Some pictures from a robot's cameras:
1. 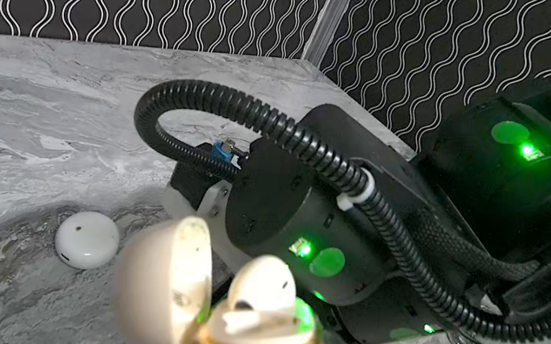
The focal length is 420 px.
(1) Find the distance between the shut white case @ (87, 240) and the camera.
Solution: Around 34.1 cm.
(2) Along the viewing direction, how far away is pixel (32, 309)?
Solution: 30.5 cm from the camera.
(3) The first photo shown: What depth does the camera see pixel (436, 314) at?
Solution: 19.6 cm, roughly.
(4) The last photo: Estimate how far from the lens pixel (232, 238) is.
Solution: 18.5 cm or so.
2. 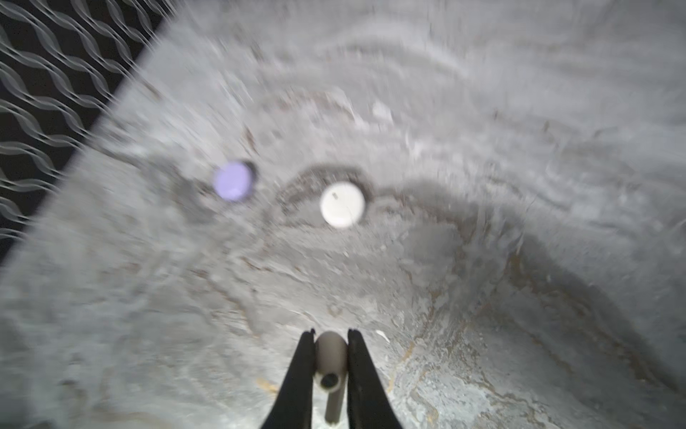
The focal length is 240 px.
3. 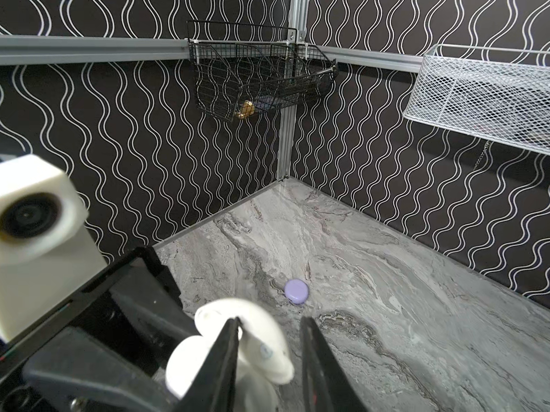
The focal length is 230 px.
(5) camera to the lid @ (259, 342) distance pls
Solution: The lid @ (259, 342) sits about 9.2 cm away.
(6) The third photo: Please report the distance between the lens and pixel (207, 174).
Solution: It's 65.5 cm away.
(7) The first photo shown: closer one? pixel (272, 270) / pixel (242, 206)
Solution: Pixel (272, 270) is the nearer one.
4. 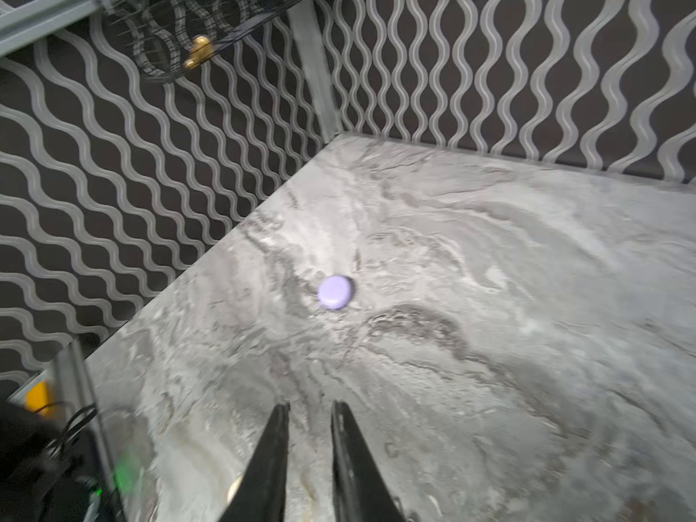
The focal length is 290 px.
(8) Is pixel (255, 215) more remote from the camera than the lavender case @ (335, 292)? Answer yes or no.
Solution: yes
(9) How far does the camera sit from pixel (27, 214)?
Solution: I'd estimate 38.1 cm.
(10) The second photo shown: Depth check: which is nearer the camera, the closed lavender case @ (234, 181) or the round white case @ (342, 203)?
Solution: The closer one is the round white case.
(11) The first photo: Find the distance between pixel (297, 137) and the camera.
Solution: Estimated at 14.2 cm.
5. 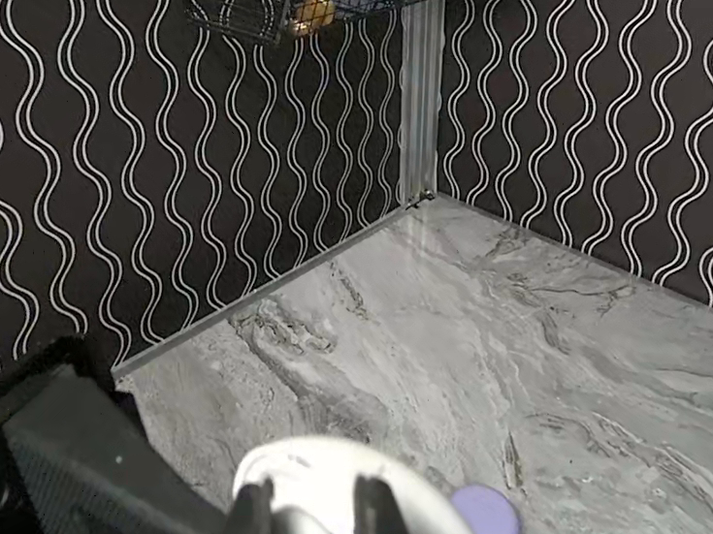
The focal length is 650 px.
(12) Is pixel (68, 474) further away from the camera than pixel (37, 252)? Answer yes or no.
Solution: no
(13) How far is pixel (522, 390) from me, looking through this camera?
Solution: 59.9 cm.
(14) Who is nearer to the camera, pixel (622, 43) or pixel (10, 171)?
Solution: The nearer one is pixel (10, 171).
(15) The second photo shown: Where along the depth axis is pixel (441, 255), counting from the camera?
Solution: That's 24.2 cm.
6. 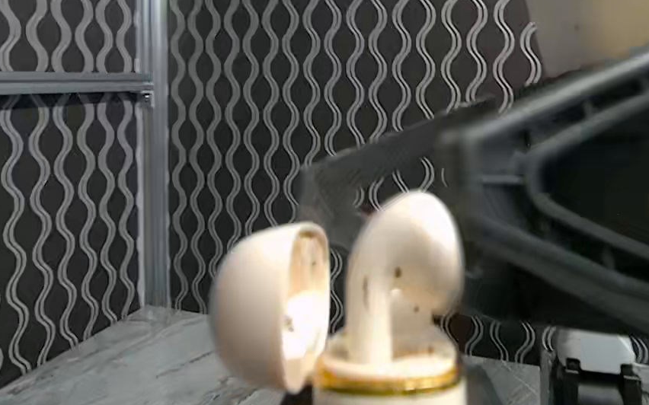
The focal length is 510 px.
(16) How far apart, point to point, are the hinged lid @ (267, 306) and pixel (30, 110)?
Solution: Estimated: 89.5 cm.
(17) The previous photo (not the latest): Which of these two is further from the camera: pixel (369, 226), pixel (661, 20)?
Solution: Pixel (369, 226) is the more distant one.
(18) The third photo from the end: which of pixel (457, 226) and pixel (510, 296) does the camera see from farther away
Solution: I think pixel (457, 226).
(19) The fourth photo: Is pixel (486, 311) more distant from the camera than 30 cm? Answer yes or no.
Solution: yes
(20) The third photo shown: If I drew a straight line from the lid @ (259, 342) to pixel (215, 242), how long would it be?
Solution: Approximately 51.2 cm.
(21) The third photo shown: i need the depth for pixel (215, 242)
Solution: Pixel (215, 242) sits about 58.2 cm away.
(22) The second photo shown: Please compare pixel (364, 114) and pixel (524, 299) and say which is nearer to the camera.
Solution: Going with pixel (524, 299).
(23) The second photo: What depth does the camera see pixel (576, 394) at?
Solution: The camera is 19.0 cm from pixel (576, 394).
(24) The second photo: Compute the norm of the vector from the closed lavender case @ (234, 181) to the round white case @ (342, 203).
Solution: It's about 14.0 cm.
